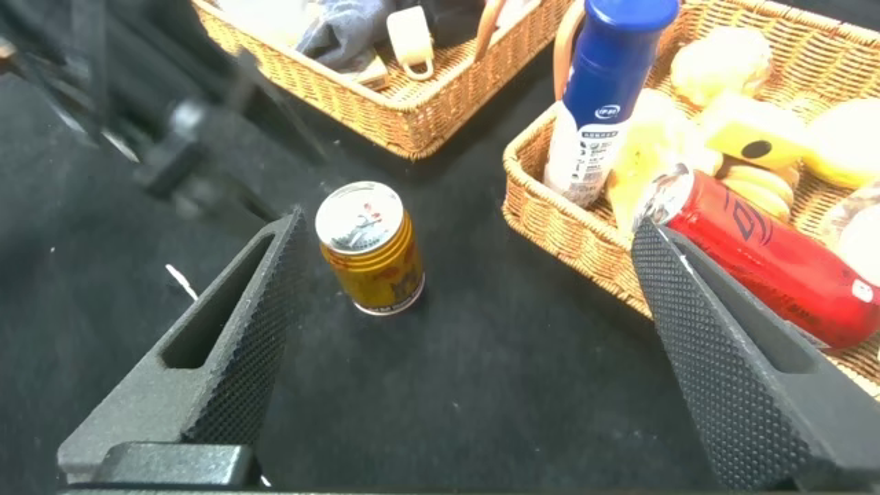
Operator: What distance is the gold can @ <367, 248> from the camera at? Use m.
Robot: 0.286 metres.
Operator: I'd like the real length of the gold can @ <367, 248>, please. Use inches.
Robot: 4.2 inches.
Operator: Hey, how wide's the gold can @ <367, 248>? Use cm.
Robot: 6.1 centimetres.
